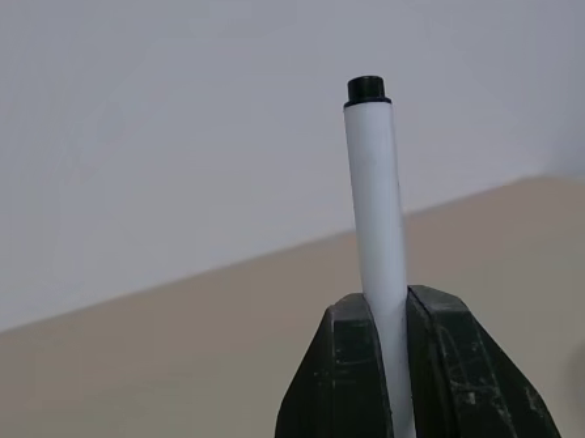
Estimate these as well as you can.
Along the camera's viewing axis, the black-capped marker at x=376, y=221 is 9.1 cm out.
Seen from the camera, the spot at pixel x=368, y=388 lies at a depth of 6.4 cm.
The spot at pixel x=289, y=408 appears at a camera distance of 6.8 cm.
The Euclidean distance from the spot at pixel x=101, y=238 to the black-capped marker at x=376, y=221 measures 54.0 cm.
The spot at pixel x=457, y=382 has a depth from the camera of 6.4 cm.
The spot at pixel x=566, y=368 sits 33.5 cm from the camera.
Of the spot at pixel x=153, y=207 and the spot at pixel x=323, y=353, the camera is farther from the spot at pixel x=153, y=207.
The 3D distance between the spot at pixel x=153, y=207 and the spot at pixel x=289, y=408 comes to 55.2 cm.
